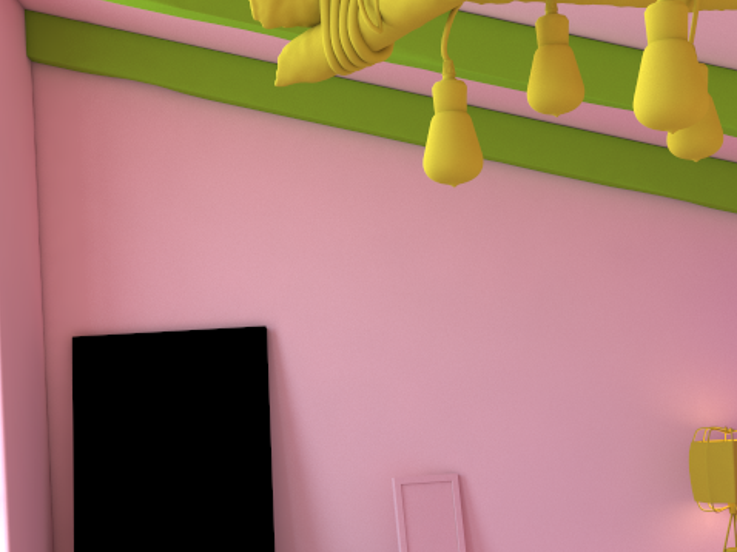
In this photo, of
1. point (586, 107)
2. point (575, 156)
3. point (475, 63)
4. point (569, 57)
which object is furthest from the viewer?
point (575, 156)

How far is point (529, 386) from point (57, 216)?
9.80ft

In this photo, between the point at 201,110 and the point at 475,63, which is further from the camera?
the point at 201,110

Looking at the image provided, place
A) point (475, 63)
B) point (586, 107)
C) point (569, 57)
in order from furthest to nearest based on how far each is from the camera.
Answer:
point (586, 107) → point (475, 63) → point (569, 57)

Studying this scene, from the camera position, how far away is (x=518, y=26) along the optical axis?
21.1 ft

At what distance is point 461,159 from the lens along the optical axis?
2.29 meters

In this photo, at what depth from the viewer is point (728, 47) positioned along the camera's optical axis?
6.13 m

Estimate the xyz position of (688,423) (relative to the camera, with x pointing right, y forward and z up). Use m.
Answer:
(1.91, 8.12, -0.88)

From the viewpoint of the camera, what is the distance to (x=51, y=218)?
818cm

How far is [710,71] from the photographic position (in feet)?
21.1

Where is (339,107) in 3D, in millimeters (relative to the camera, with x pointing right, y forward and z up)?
(-168, 8142, 985)

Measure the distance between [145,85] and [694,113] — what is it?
670cm

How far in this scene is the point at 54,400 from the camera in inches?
318

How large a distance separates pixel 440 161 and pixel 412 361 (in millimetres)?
5879

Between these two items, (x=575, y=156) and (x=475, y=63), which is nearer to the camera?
(x=475, y=63)

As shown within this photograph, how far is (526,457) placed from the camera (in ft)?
26.5

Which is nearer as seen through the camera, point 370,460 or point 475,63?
point 475,63

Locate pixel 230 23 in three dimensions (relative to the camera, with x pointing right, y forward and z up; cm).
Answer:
(-64, 648, 117)

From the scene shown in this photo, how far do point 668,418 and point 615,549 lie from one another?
2.76ft

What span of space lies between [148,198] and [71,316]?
0.84 meters

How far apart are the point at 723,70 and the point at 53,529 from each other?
15.0 feet

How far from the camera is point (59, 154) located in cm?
823

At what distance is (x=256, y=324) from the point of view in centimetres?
814
